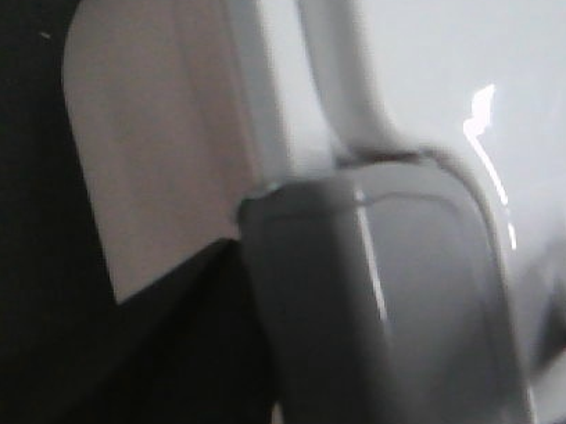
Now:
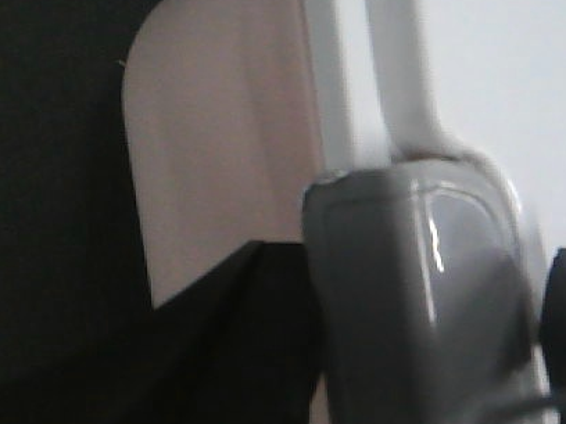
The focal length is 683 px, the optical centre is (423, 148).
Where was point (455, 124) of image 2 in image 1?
[415, 118]
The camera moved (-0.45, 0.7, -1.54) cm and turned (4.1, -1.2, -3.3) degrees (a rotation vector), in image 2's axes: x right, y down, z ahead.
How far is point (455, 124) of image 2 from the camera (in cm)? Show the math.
In image 1: (415, 118)
Lens distortion: small
Corrected for the turn = (415, 118) rotated by (-4.1, 1.2, 3.3) degrees = (430, 167)
Shift in y = 167 - 124 = 43 px
Pixels from centre = 167 - 148 = 19 px
Depth = (focal length * move down - pixels from centre * move ahead) / shift = (683 * 0.7 - 19 * (-1.54)) / 43 = (478.1 - (-29.26)) / 43 = 507.36 / 43 = 11.8 cm
